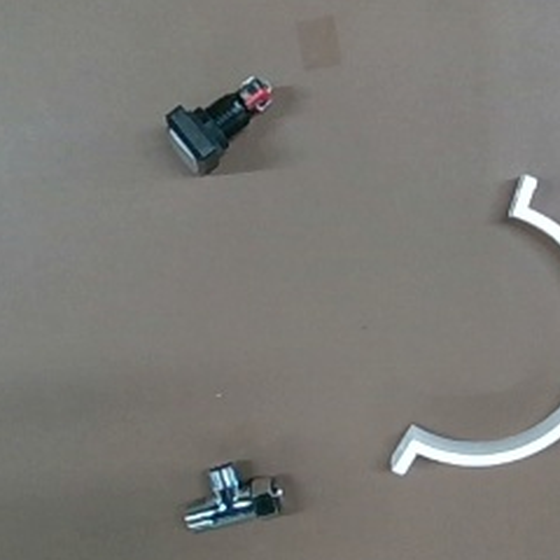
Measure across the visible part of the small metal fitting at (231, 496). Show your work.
Actual span ~ 3.6 cm
Endpoints: (225, 464), (236, 522)
Span in pixels = sqrt((236 - 225)**2 + (522 - 464)**2) = 59 px
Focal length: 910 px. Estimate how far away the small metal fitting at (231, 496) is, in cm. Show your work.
Depth = focal length * actual span / span in pixels = 910 * 3.6 / 59 = 55.5 cm
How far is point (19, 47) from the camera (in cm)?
54.9
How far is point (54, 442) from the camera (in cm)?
56.7
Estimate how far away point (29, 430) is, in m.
0.57
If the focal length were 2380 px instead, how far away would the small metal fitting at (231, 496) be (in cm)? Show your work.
Depth = focal length * actual span / span in pixels = 2380 * 3.6 / 59 = 145.2 cm
